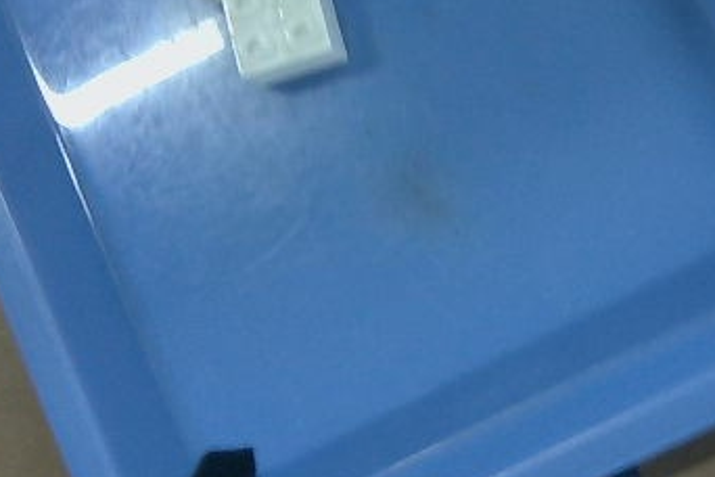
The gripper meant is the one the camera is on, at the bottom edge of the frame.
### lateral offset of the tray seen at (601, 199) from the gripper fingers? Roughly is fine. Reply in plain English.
In the left-right direction, the tray is displaced from the claw by 27 mm to the right.

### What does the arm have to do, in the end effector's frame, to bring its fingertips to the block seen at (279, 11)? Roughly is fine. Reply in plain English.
The fingertips will meet the block seen at (279, 11) after a gripper-frame move of 77 mm to the left, 74 mm up and 165 mm forward.

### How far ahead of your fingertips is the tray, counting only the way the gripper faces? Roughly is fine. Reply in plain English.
Moving straight along its axis, the tool tip reaches the level of the tray after 155 mm.

